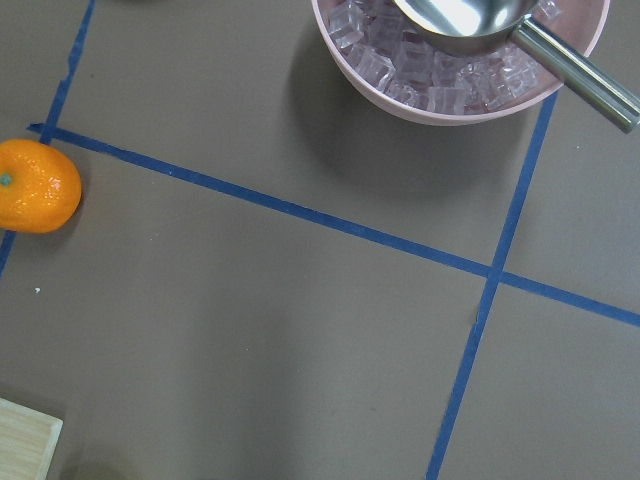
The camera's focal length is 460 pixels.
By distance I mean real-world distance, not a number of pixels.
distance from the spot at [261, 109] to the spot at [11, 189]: 20.1 centimetres
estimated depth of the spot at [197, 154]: 39.5 centimetres
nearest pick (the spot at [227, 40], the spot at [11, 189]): the spot at [11, 189]
